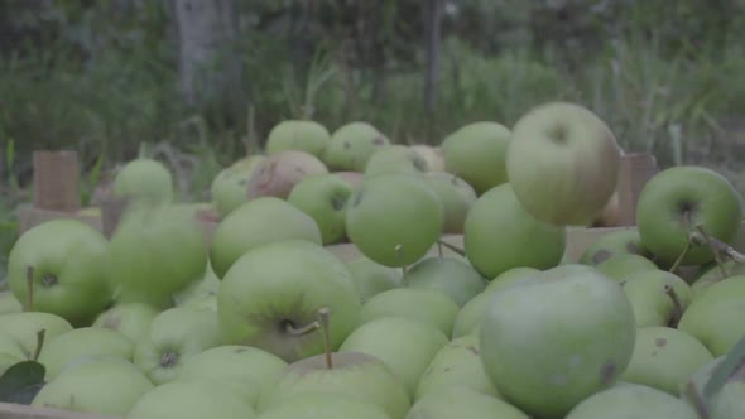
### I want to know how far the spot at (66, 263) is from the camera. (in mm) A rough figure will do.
Approximately 860 mm

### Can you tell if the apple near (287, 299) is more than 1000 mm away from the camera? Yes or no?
No

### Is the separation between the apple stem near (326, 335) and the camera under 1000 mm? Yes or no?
Yes

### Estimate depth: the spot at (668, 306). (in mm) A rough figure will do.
Approximately 747 mm

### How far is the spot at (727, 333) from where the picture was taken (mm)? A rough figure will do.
Approximately 693 mm

